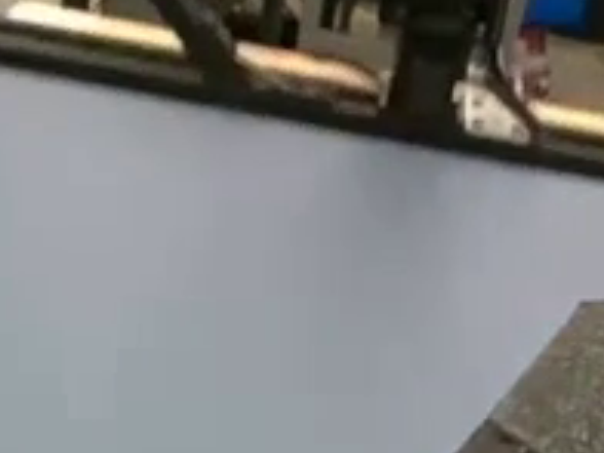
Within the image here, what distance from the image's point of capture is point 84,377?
42.4cm

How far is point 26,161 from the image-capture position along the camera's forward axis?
2.024 ft

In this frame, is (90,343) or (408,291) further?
(408,291)

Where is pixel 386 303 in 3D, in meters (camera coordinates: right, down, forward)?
(0.044, 0.039, 0.512)

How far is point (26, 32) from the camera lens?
809 millimetres

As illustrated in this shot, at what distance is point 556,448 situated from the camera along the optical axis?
7.0 centimetres

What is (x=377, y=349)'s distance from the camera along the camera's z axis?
47.1 centimetres

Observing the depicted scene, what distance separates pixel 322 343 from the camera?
468 mm

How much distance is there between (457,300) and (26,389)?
8.41 inches

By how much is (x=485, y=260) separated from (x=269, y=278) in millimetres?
132

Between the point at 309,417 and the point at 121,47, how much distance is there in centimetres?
45.7

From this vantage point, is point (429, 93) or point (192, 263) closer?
point (192, 263)

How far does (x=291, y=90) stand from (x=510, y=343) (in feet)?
1.04

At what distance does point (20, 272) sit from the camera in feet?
1.63

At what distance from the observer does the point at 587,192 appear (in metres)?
0.70

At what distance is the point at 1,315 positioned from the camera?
0.46 m

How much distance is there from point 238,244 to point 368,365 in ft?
0.41

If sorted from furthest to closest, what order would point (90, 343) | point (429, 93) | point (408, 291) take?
point (429, 93) > point (408, 291) > point (90, 343)

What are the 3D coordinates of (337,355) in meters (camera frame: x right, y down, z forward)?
(0.018, 0.058, 0.461)

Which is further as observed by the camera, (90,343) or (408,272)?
(408,272)

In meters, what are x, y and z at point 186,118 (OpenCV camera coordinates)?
(-0.076, -0.075, 0.720)

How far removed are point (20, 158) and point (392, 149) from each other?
247 millimetres

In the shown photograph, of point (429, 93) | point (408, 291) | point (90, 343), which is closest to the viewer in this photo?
point (90, 343)
